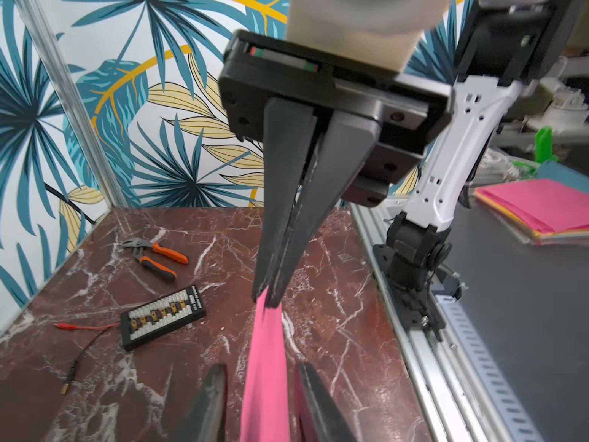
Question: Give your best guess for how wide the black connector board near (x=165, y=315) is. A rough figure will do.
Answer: approximately 7 centimeters

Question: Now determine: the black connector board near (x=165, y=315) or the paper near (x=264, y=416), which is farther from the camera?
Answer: the black connector board

